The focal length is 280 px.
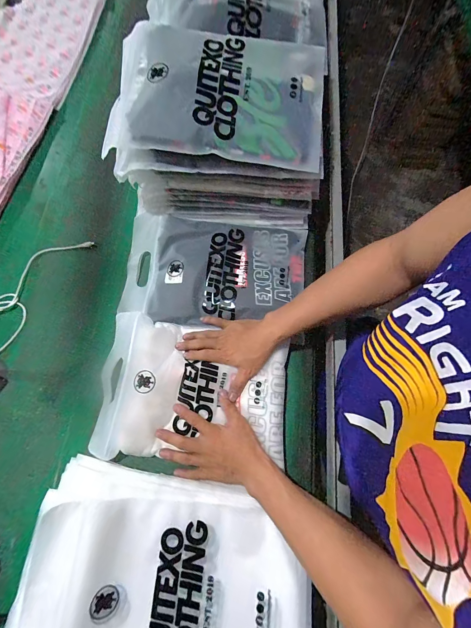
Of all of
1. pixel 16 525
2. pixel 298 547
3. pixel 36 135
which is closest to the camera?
pixel 298 547

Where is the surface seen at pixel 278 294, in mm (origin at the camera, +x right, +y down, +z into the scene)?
(83, -38, 548)

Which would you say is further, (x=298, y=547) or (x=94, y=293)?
(x=94, y=293)

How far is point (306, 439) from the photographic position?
510 mm

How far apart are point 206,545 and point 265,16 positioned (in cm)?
91.0

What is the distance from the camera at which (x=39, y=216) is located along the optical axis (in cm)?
64.5

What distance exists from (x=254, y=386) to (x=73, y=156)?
2.267 feet

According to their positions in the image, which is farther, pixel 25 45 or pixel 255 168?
pixel 25 45

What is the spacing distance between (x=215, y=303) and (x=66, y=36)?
912 millimetres

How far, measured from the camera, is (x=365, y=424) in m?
0.39

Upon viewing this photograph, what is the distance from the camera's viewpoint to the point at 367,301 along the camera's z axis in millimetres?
407

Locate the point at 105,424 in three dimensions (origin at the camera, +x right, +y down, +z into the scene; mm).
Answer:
(-220, 185, 482)

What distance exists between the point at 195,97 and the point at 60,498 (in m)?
0.63

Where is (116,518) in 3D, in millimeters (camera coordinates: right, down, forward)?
(-175, 300, 423)

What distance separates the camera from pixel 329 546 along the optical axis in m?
0.34

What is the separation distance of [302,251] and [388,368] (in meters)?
0.33

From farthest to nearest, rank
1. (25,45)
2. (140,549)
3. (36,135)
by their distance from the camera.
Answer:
1. (25,45)
2. (36,135)
3. (140,549)

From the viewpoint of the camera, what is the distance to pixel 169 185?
1.732ft

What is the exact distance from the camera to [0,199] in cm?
62.2

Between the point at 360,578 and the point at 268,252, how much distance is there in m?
0.49

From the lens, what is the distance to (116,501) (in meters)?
0.43

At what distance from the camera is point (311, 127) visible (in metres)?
0.44
